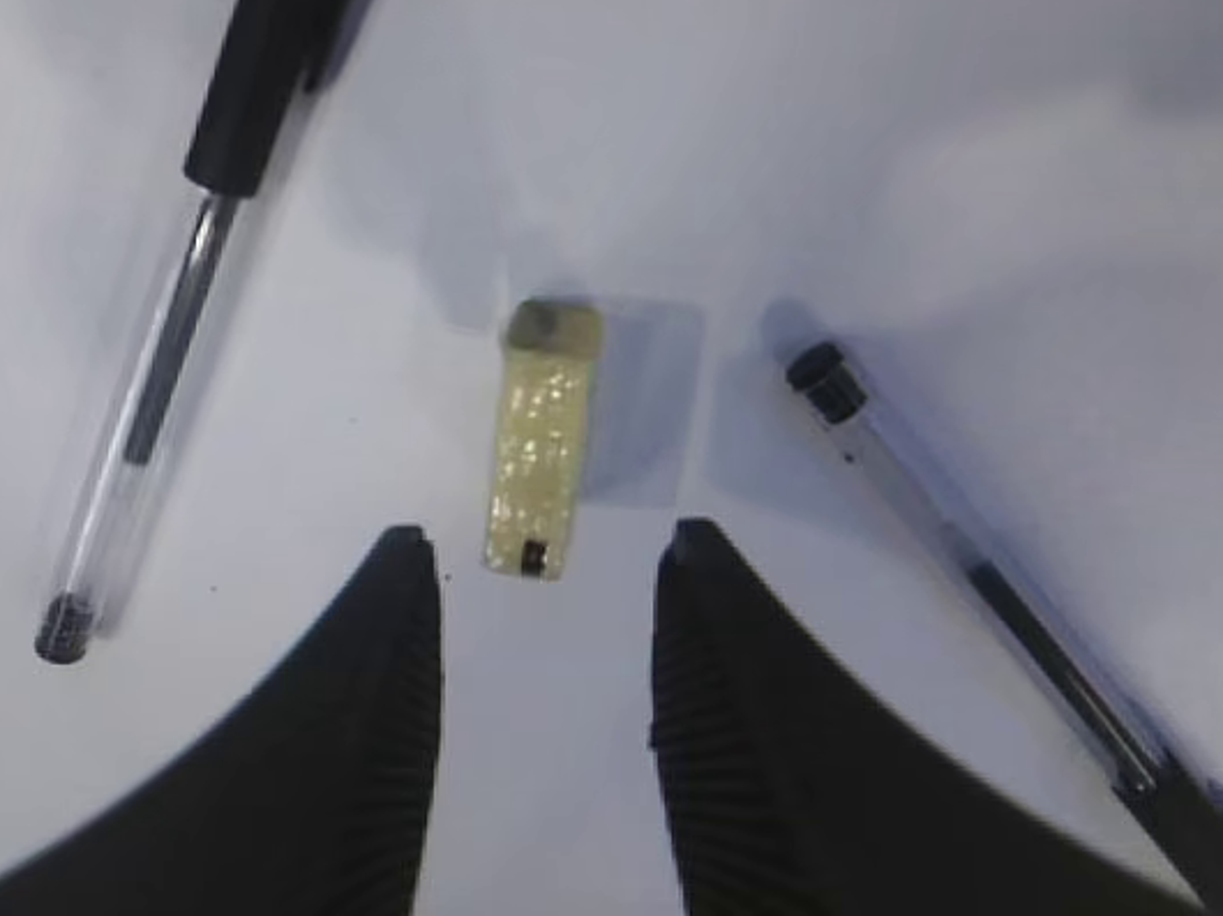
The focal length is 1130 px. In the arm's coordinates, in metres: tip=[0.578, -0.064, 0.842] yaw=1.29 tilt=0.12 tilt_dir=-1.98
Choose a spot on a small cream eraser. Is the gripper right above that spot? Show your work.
Small cream eraser: pixel (543, 434)
Going straight down, the gripper lands at: (560, 436)
Offset right in the picture ≈ -0.002 m
Offset up in the picture ≈ -0.001 m
Picture right, in the arm's axes = (cos(yaw), sin(yaw)) = (cos(1.29), sin(1.29)) = (0.277, 0.961)
Picture up, in the arm's axes = (-sin(yaw), cos(yaw)) = (-0.961, 0.277)
Move = offset right * picture right + offset up * picture up = -0.002 * (0.277, 0.961) + (-0.001) * (-0.961, 0.277) = (0.000, -0.002) m
New position = tip + move = (0.578, -0.064) + (0.000, -0.002) = (0.578, -0.066) m
Distance to move = sqrt(0.000^2 + (-0.002)^2) = 0.002 m
Lined up (within 0.02 m)? 0.002 < 0.02, so yes
